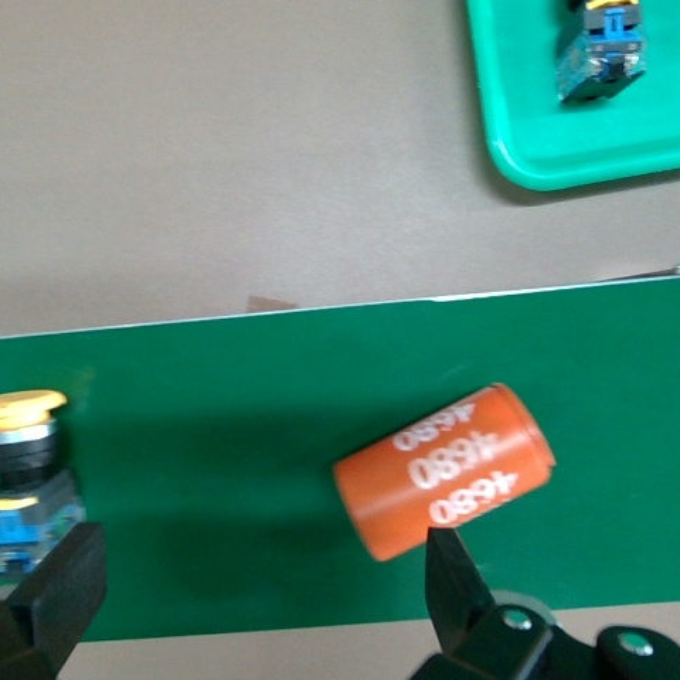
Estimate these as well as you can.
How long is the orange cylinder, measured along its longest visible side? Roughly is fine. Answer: around 0.08 m
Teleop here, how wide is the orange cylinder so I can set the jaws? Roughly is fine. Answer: around 0.05 m
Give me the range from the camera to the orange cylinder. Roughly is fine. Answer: around 0.22 m
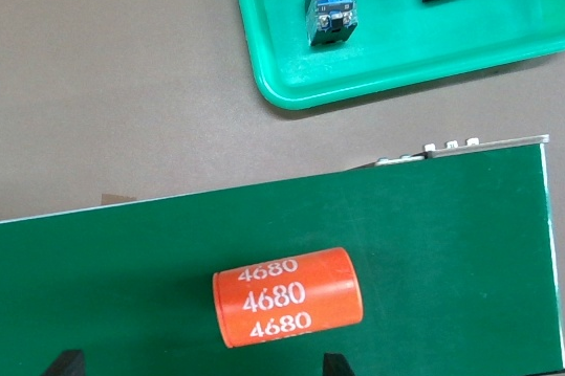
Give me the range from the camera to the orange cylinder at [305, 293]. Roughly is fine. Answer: around 0.20 m
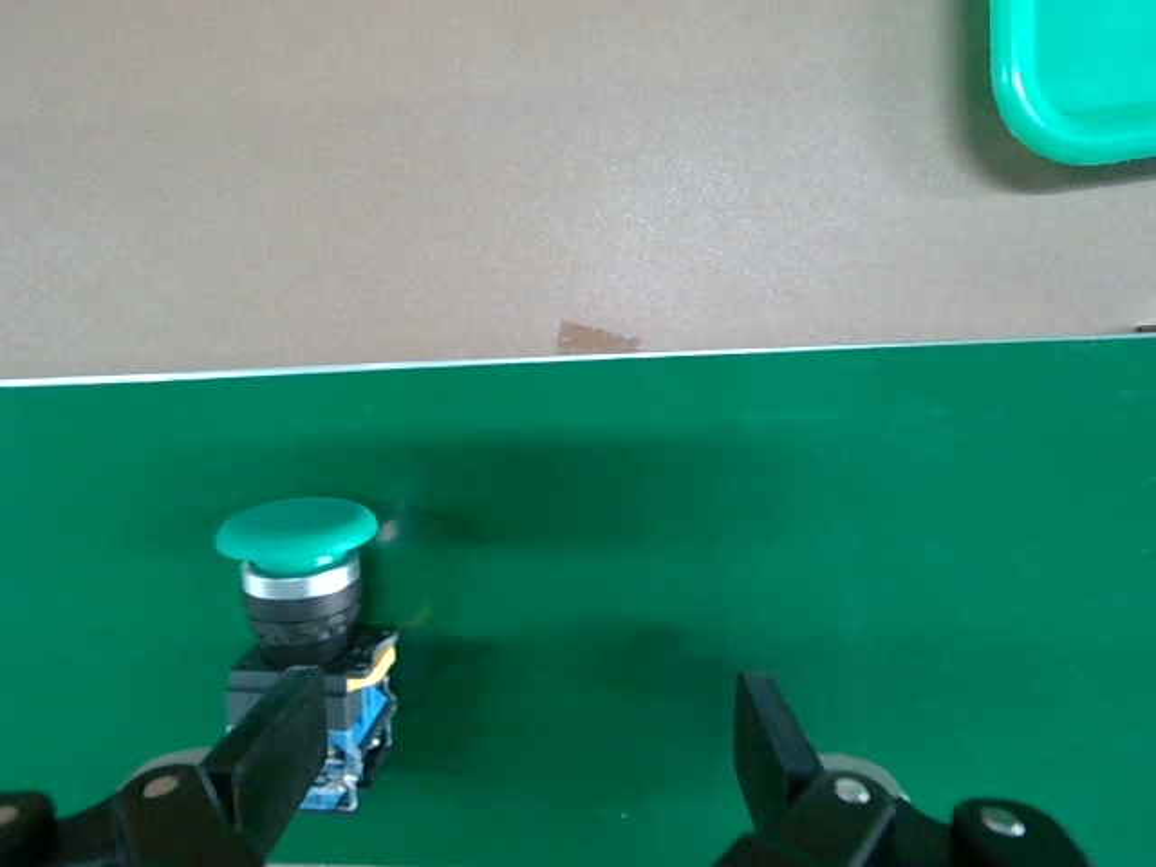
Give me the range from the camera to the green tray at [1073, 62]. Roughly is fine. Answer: around 0.23 m
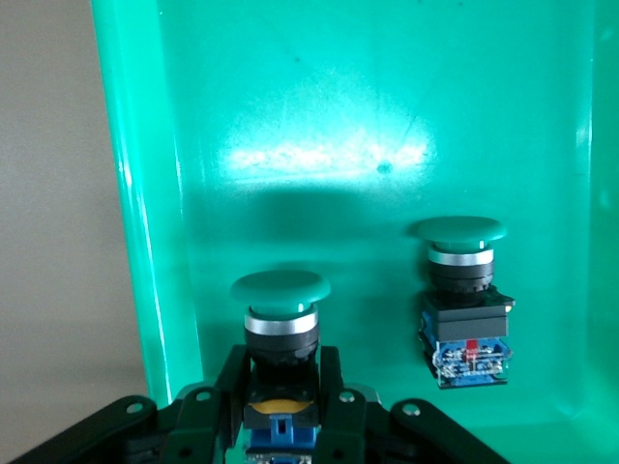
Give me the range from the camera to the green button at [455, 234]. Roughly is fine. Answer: around 0.18 m
